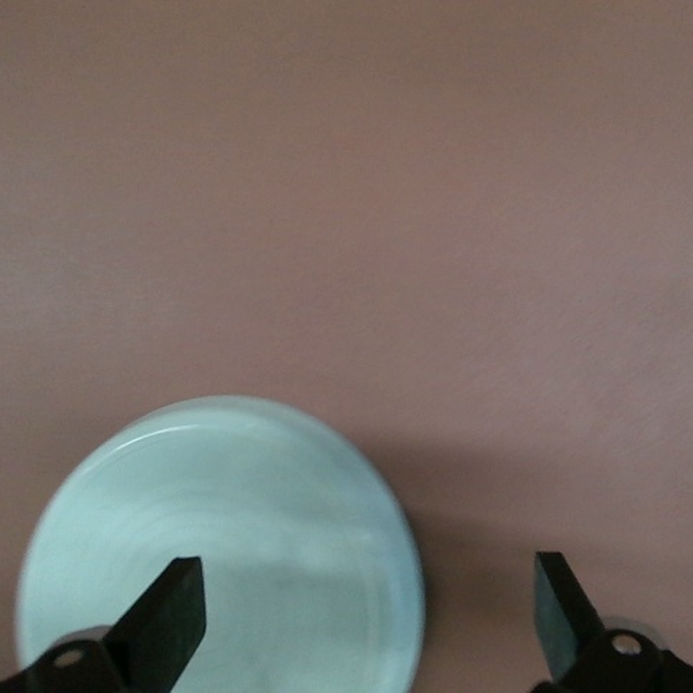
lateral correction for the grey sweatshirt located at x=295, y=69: grey sweatshirt not found
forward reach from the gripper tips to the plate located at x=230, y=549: 6.2 centimeters
